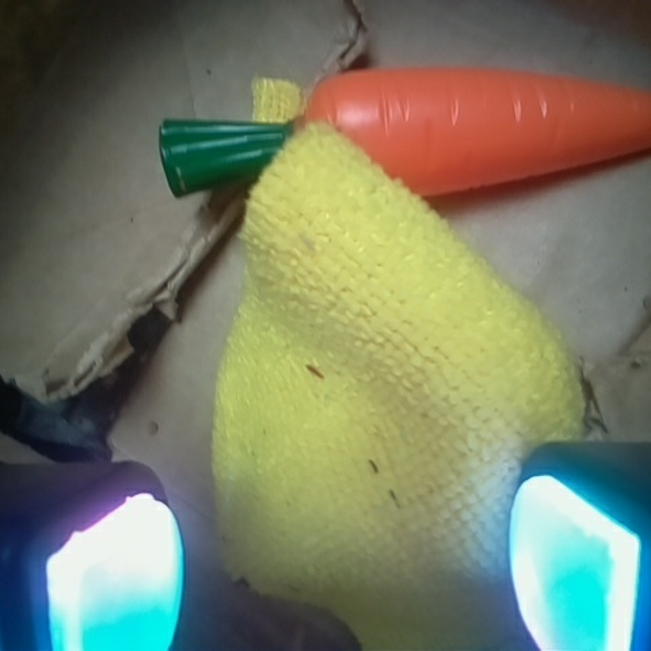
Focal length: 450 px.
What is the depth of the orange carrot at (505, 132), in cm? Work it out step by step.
Actual size ≈ 2.6 cm
Opposite edges: (503, 70), (507, 184)
Size in pixels = √((507 - 503)² + (184 - 70)²) = 114 px
Distance = focal length · actual size / size in pixels = 450 · 2.6 / 114 = 10.3 cm
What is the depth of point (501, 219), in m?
0.116
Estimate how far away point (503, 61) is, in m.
0.118
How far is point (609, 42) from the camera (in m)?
0.111
